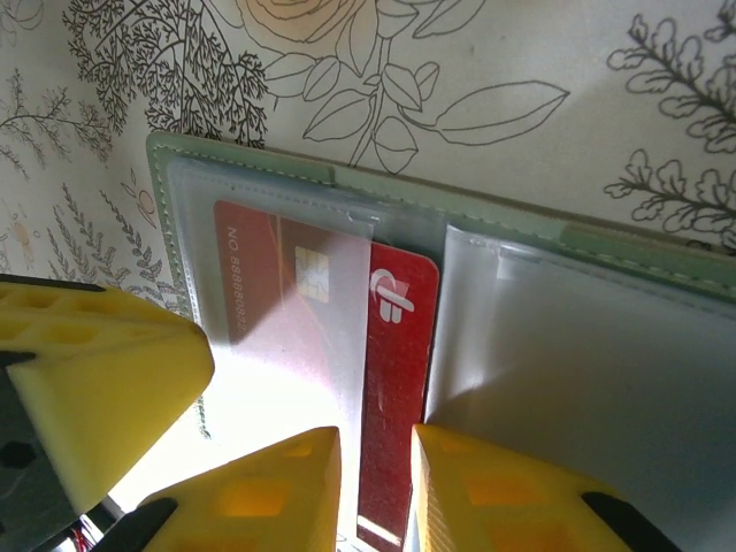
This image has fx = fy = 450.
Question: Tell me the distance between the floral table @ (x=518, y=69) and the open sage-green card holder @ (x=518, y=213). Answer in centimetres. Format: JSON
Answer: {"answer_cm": 2.1}

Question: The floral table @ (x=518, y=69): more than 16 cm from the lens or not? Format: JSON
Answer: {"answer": false}

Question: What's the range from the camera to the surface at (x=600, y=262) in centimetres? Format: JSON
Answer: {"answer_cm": 6.5}

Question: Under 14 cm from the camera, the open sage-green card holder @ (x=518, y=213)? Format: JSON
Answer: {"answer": true}

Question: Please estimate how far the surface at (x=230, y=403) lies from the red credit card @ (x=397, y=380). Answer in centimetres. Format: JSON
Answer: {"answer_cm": 7.2}

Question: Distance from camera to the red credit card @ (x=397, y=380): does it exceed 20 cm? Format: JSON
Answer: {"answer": false}

